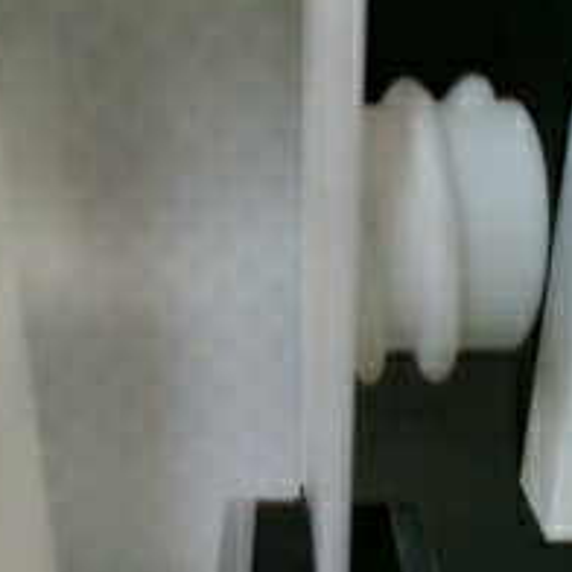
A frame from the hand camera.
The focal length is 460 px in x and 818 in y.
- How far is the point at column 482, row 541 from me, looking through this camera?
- Roughly 0.119m
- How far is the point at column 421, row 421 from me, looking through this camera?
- Roughly 0.112m
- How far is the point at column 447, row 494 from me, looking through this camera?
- Roughly 0.116m
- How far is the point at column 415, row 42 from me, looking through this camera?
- Roughly 0.093m
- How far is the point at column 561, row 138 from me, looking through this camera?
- Roughly 0.098m
